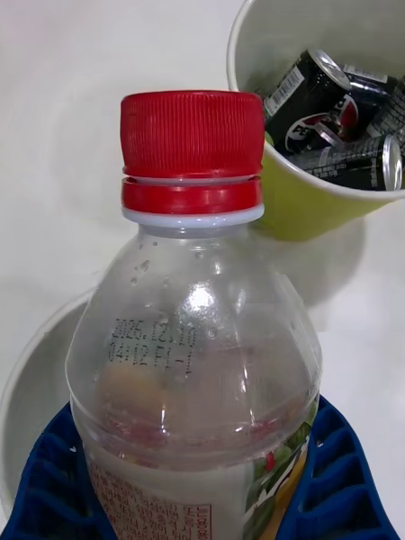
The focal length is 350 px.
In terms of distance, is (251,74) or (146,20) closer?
(251,74)

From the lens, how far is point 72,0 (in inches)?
20.98

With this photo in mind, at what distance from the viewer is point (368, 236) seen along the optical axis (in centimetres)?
47.0

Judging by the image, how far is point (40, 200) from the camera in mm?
475

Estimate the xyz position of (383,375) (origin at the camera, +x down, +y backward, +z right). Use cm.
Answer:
(13.3, -44.1, 22.9)

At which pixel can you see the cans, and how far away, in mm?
(344, 121), 360 mm

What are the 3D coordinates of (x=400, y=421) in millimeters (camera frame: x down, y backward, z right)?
(188, -432, 245)

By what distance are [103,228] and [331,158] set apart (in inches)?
11.64

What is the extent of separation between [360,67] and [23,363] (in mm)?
406

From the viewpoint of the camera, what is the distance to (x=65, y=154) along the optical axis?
0.488 metres

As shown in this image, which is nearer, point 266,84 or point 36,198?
point 266,84

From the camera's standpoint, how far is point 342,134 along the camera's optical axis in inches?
14.47

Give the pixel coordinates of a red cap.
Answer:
(192, 140)

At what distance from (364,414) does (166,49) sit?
22.48 inches

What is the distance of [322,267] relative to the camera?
46.3cm

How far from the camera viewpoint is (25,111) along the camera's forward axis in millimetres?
498

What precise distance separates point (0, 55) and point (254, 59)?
405mm

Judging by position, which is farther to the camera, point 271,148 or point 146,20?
point 146,20

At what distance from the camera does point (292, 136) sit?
13.11 inches
